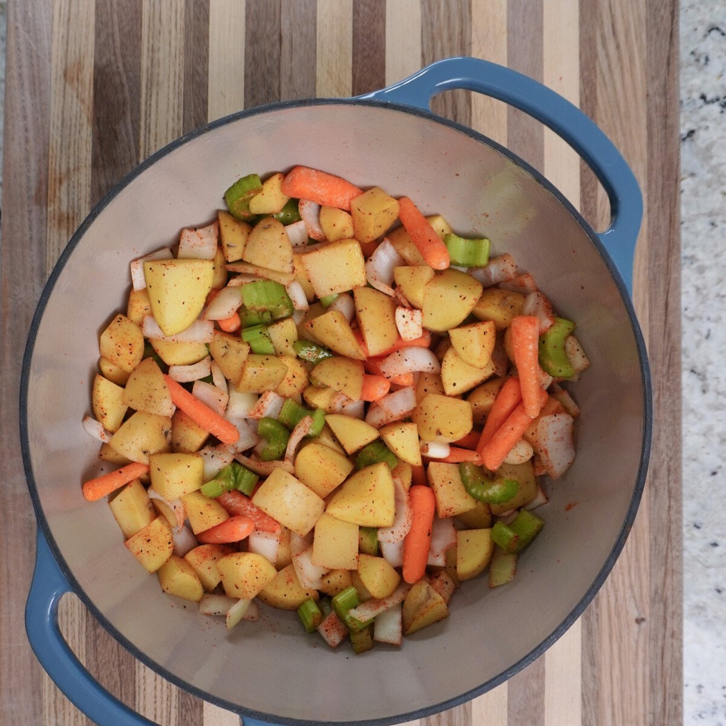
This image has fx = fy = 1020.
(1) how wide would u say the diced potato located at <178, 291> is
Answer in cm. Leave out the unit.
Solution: 3.2
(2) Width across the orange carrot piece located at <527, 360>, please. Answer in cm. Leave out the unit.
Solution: 1.2
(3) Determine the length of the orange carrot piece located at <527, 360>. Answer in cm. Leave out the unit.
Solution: 5.3
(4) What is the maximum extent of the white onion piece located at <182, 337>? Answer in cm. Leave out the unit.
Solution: 3.8
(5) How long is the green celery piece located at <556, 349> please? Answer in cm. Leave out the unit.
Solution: 3.1
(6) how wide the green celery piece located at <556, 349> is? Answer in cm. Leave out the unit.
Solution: 1.4
